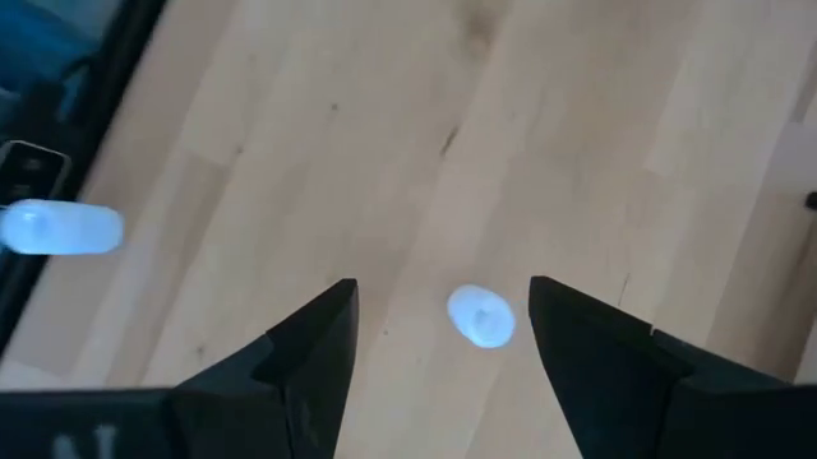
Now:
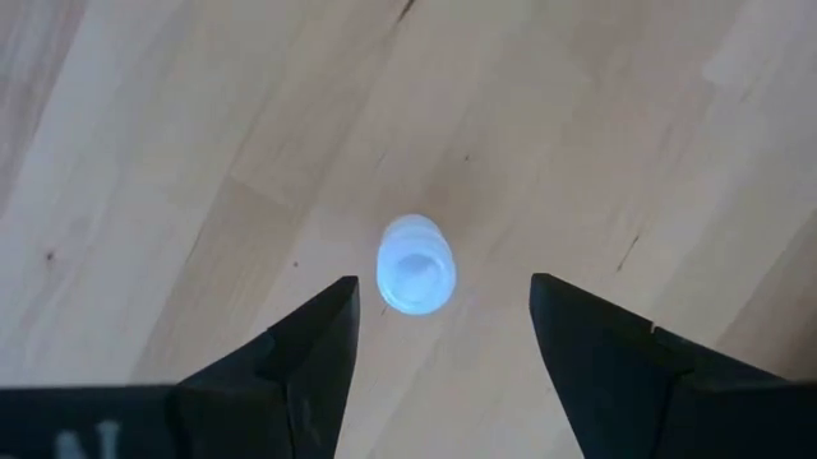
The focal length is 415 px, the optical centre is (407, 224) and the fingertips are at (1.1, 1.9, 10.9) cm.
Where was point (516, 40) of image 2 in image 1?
[520, 159]
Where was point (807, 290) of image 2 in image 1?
[753, 308]
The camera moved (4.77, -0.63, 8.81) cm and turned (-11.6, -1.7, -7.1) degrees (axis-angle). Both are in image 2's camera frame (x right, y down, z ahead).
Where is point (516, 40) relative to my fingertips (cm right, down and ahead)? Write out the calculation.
Match in image 1: (520, 159)
Lens distortion: small
Without the rotation = (520, 159) rotated by (11.6, 1.7, 7.1) degrees = (553, 85)
Disparity in y = 85 - 40 = 45 px
Pixels from centre = 85 - 224 = -139 px
Depth = (focal length × move down - pixels from centre × move ahead) / disparity = (415 × (-0.63) - (-139) × 8.81) / 45 = (-261.45 - (-1224.59)) / 45 = 963.14 / 45 = 21.4 cm
Right of the camera ≈ 5.6 cm
Down from the camera ≈ -9.6 cm
From the fingertips = (right, down, depth) - fingertips = (5.6, -9.6, 21.4) - (1.1, 1.9, 10.9) = (4.5, -11.5, 10.5) cm
If I closed now, would that point be between the fingertips? no
